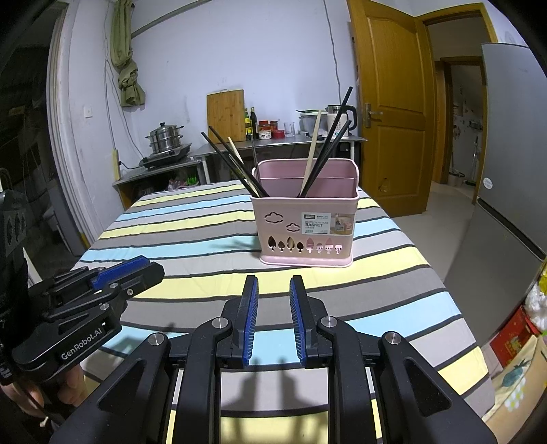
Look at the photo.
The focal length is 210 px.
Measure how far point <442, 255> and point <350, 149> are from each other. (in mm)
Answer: 929 millimeters
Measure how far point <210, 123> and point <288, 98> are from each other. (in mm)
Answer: 574 millimeters
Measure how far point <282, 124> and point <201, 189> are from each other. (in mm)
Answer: 1028 millimeters
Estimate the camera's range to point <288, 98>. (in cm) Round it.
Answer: 127 centimeters
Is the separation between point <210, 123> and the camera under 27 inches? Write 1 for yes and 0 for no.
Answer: 0
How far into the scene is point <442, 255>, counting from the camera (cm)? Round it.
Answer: 104 centimeters
